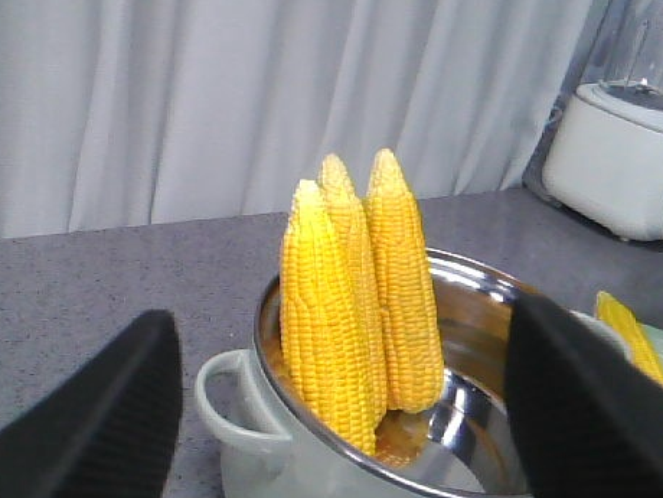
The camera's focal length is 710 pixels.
The corn @ (395, 224) sits 0.373 m from the gripper's fingertips.
